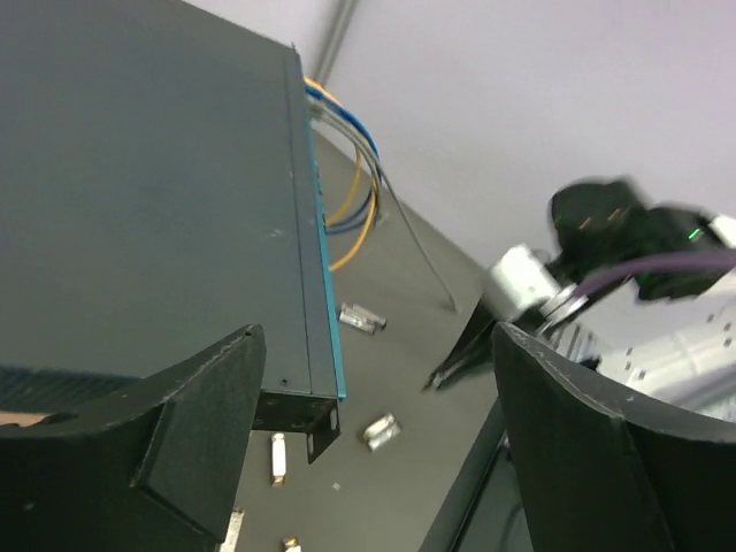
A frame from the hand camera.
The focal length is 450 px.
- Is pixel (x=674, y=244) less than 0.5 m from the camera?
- yes
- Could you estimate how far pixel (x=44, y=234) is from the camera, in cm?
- roughly 21.9 cm
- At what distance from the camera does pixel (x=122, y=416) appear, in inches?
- roughly 3.0 in
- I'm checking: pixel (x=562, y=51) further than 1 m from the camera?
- no
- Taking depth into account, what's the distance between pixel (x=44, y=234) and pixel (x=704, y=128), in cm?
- roughly 84.6 cm
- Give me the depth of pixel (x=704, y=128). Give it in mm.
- roughly 687 mm
